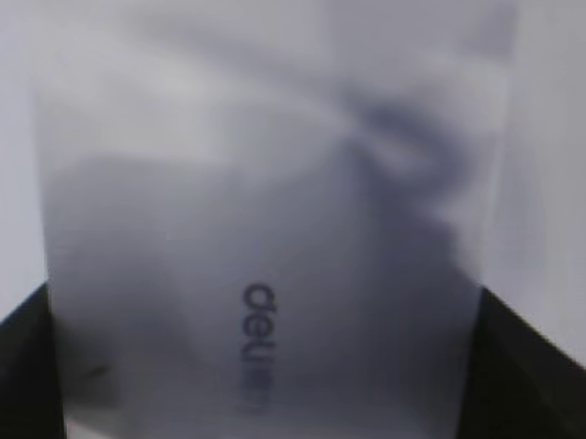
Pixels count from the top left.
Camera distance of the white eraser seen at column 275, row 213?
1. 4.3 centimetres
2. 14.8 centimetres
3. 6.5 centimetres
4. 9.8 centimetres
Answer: 4.
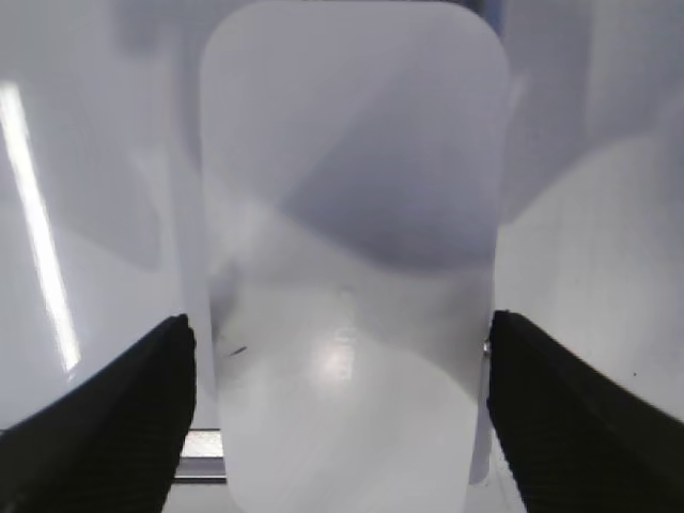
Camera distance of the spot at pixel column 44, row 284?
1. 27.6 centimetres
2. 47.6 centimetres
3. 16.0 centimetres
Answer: 3.
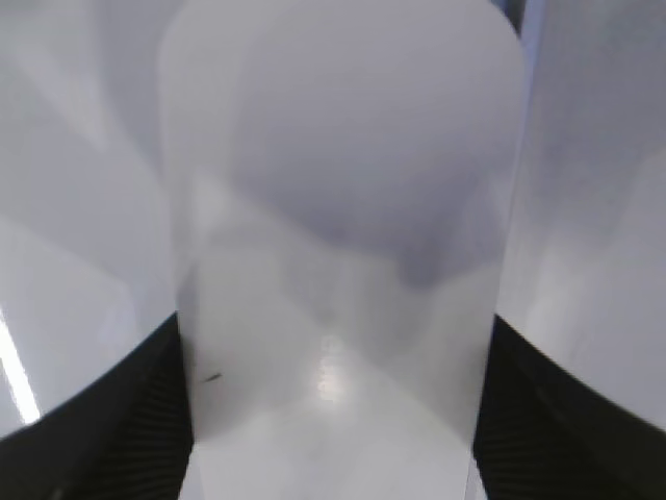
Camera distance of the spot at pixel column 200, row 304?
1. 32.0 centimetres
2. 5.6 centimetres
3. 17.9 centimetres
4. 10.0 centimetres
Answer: 4.
